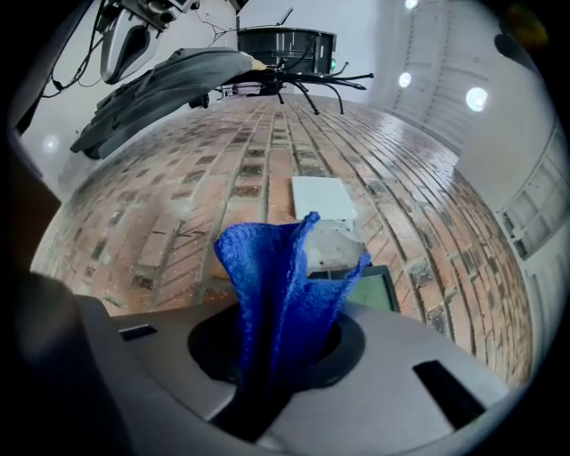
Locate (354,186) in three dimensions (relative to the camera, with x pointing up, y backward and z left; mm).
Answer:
(67, -227, -132)

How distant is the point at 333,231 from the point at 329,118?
0.804m

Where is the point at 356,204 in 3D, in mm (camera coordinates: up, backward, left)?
(30, -199, -117)

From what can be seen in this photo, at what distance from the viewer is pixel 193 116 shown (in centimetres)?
85.8

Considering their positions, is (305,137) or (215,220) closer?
(215,220)

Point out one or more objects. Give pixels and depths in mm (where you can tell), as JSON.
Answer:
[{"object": "panel", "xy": [375, 287], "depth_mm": 111}, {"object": "cloth", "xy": [280, 289]}]

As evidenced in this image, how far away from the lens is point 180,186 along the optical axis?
0.225m

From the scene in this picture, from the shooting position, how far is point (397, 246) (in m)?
0.152

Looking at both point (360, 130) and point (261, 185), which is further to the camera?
point (360, 130)

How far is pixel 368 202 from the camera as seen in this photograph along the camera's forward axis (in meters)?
0.202

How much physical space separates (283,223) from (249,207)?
5.7 cm

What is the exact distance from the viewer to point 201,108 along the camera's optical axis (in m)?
1.243

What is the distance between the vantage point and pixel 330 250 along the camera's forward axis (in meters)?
0.150

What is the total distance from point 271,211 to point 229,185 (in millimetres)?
99

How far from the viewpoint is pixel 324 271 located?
124 millimetres

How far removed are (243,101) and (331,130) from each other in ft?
4.928

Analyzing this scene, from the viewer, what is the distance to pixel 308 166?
0.861ft

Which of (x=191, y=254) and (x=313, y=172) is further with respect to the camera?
(x=313, y=172)
